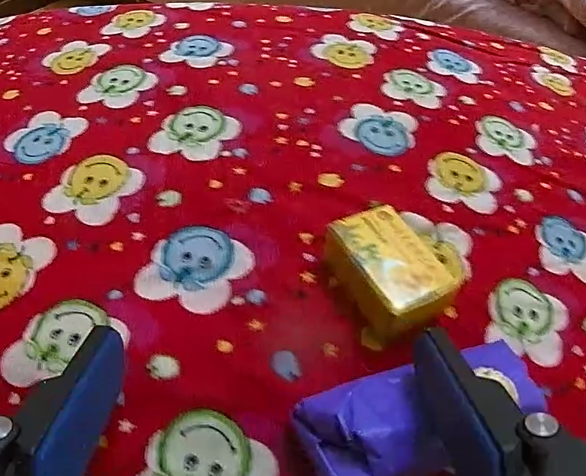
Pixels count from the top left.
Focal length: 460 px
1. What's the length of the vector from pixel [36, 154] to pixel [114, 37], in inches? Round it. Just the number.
4
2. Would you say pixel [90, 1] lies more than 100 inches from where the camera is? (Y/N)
N
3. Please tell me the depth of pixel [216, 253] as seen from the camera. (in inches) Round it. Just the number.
6
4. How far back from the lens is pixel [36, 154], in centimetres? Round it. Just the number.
18
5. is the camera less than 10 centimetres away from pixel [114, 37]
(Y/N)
N
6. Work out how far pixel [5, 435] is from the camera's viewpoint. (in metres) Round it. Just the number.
0.07
